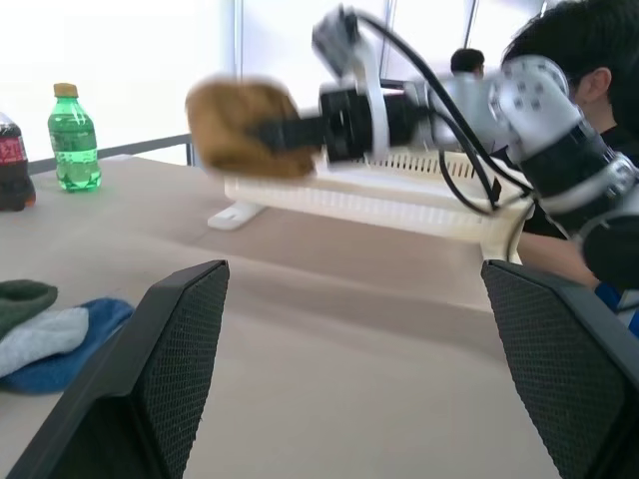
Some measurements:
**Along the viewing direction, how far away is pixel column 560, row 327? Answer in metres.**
Approximately 0.070 m

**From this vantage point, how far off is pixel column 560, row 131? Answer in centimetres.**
Approximately 27.7 cm

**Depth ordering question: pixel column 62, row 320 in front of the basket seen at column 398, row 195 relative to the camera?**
Yes

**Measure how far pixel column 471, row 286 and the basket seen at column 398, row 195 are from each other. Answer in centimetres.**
Approximately 13.6 cm

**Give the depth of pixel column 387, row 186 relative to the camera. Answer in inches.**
Approximately 14.6 in

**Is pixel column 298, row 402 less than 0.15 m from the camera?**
No

